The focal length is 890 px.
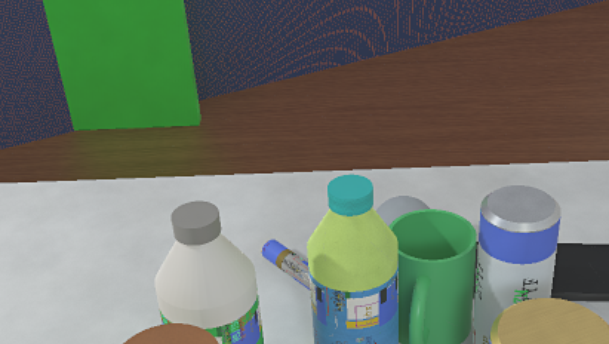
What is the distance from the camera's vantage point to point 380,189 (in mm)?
862

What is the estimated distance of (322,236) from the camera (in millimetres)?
594

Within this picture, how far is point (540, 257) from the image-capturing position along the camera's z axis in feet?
1.931

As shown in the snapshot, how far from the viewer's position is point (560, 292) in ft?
2.314

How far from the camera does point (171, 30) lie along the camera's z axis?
267.7 centimetres

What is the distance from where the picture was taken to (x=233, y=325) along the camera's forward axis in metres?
0.570
